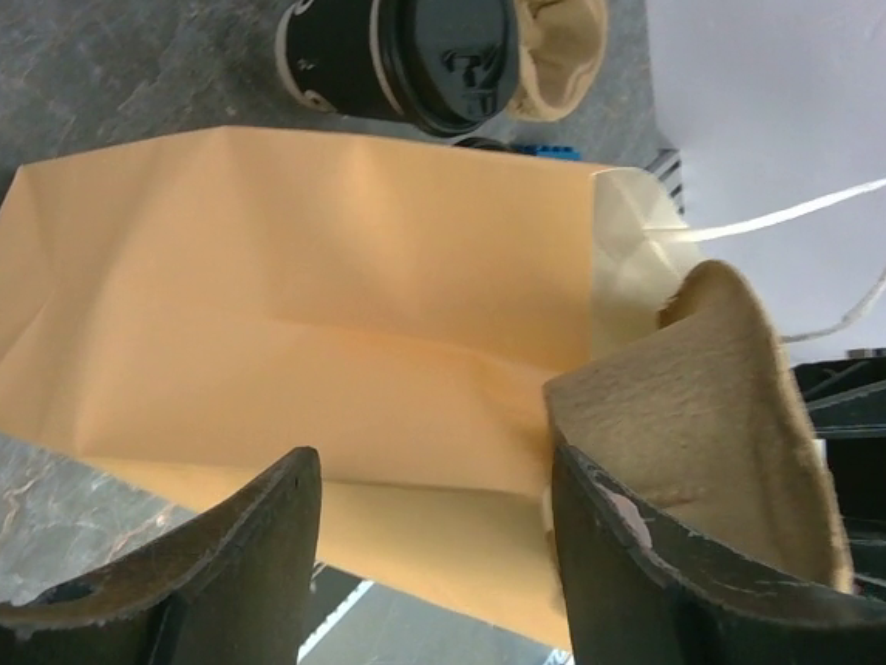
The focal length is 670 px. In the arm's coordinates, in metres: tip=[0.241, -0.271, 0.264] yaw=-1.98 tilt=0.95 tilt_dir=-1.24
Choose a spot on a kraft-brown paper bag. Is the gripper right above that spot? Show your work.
Kraft-brown paper bag: pixel (255, 293)
Spot straight below the gripper: (52, 305)
Offset right in the picture ≈ 0.006 m
Offset up in the picture ≈ 0.027 m
Picture right, in the arm's axes = (cos(yaw), sin(yaw)) = (cos(-1.98), sin(-1.98)) = (-0.398, -0.917)
Picture up, in the arm's axes = (-sin(yaw), cos(yaw)) = (0.917, -0.398)
Move = offset right × picture right + offset up × picture up = 0.006 × (-0.398, -0.917) + 0.027 × (0.917, -0.398) = (0.022, -0.016) m
Target = tip + move = (0.241, -0.271) + (0.022, -0.016) = (0.263, -0.287) m
Length of the move = √(0.022² + (-0.016)²) = 0.027 m
Lined up (within 0.02 m)? 0.027 ≥ 0.02, so no
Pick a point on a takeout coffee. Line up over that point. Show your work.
Takeout coffee: pixel (396, 61)
Spot straight below the gripper: (52, 305)
Offset right in the picture ≈ 0.125 m
Offset up in the picture ≈ 0.108 m
Picture right, in the arm's axes = (cos(yaw), sin(yaw)) = (cos(-1.98), sin(-1.98)) = (-0.398, -0.917)
Picture up, in the arm's axes = (-sin(yaw), cos(yaw)) = (0.917, -0.398)
Move = offset right × picture right + offset up × picture up = 0.125 × (-0.398, -0.917) + 0.108 × (0.917, -0.398) = (0.049, -0.158) m
Target = tip + move = (0.241, -0.271) + (0.049, -0.158) = (0.290, -0.429) m
Length of the move = √(0.049² + (-0.158)²) = 0.165 m
Lined up already (within 0.02 m)? 0.165 ≥ 0.02, so no
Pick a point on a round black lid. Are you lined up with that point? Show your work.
Round black lid: pixel (452, 50)
Spot straight below the gripper: (52, 305)
Offset right in the picture ≈ 0.156 m
Offset up in the picture ≈ 0.115 m
Picture right, in the arm's axes = (cos(yaw), sin(yaw)) = (cos(-1.98), sin(-1.98)) = (-0.398, -0.917)
Picture up, in the arm's axes = (-sin(yaw), cos(yaw)) = (0.917, -0.398)
Move = offset right × picture right + offset up × picture up = 0.156 × (-0.398, -0.917) + 0.115 × (0.917, -0.398) = (0.043, -0.189) m
Target = tip + move = (0.241, -0.271) + (0.043, -0.189) = (0.284, -0.460) m
Length of the move = √(0.043² + (-0.189)²) = 0.194 m
Lined up (within 0.02 m)? 0.194 ≥ 0.02, so no
